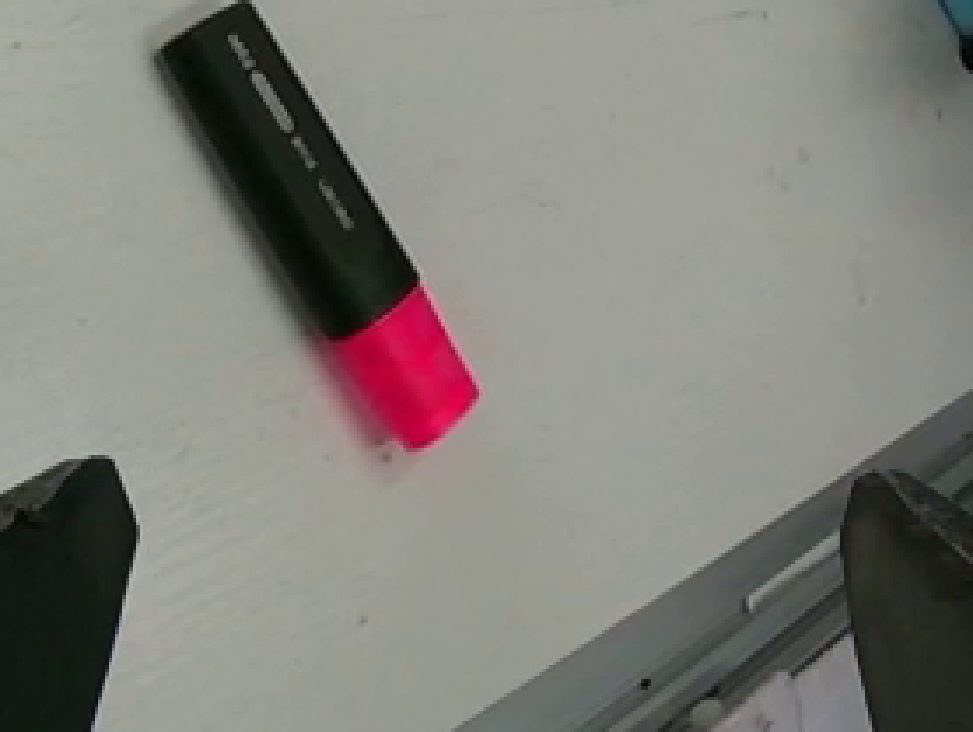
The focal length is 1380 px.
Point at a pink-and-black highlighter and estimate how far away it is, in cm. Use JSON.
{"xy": [313, 208], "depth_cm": 29.5}
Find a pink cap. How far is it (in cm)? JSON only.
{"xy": [404, 366], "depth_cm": 30.9}
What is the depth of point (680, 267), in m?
0.407
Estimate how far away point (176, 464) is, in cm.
28.4
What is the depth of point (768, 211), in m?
0.441
